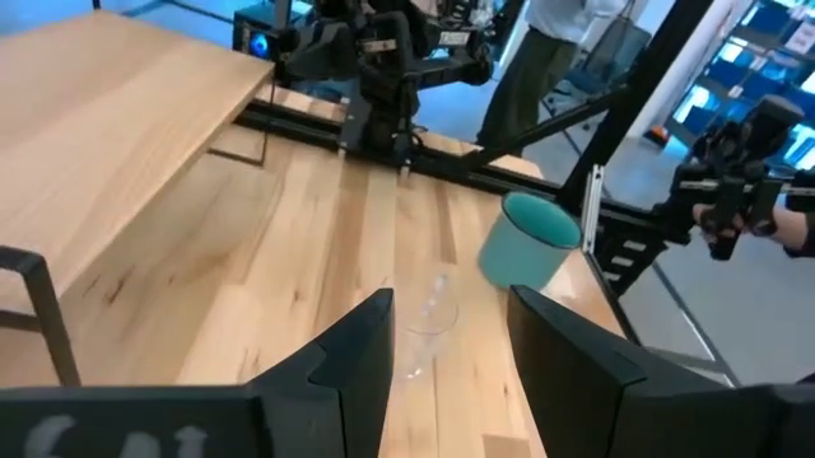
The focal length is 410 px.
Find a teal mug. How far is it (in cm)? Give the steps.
Location: (532, 237)
Endpoints: (490, 230), (563, 261)
Apparent size = sqrt((563 - 490)**2 + (261 - 230)**2) = 79 px
True size ~ 9.5 cm
Distance from the camera = focal length * true size / apparent size = 410 * 9.5 / 79 = 49.3 cm
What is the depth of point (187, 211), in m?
0.466
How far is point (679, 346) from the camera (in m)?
1.923
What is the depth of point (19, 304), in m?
0.182
